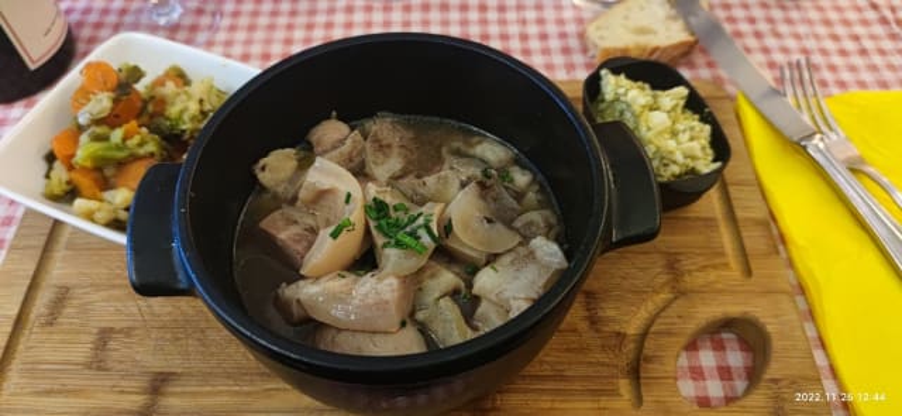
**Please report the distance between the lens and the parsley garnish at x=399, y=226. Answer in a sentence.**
The depth of the parsley garnish at x=399, y=226 is 38.8 cm.

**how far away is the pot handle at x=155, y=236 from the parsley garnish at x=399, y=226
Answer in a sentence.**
A straight line from the parsley garnish at x=399, y=226 to the pot handle at x=155, y=236 would be 9.7 cm long.

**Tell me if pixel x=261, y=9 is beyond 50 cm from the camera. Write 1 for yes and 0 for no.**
1

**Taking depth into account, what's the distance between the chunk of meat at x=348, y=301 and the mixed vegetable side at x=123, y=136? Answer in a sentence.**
The distance from the chunk of meat at x=348, y=301 to the mixed vegetable side at x=123, y=136 is 19.3 cm.

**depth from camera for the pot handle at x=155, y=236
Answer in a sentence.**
The depth of the pot handle at x=155, y=236 is 35.8 cm.

